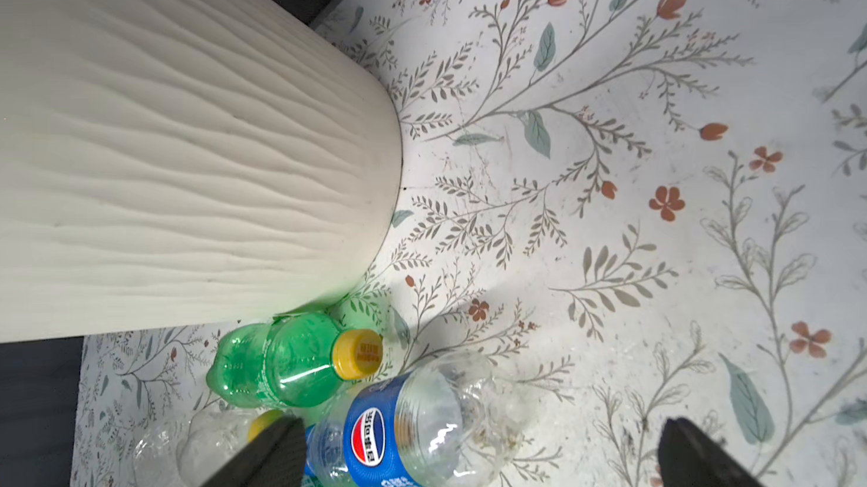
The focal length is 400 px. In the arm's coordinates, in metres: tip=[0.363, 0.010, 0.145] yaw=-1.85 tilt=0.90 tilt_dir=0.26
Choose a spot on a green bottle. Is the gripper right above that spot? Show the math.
Green bottle: pixel (285, 363)
Going straight down, the gripper lands at: (620, 380)
Gap right in the picture ≈ -0.207 m
Gap up in the picture ≈ 0.005 m
Picture right, in the arm's axes = (cos(yaw), sin(yaw)) = (cos(-1.85), sin(-1.85)) = (-0.276, -0.961)
Picture up, in the arm's axes = (-sin(yaw), cos(yaw)) = (0.961, -0.276)
Move = gap right × picture right + gap up × picture up = -0.207 × (-0.276, -0.961) + 0.005 × (0.961, -0.276) = (0.062, 0.198) m
Target = tip + move = (0.363, 0.010) + (0.062, 0.198) = (0.425, 0.208) m
Length of the move = √(0.062² + 0.198²) = 0.207 m
Lined up (within 0.02 m)? 0.207 ≥ 0.02, so no
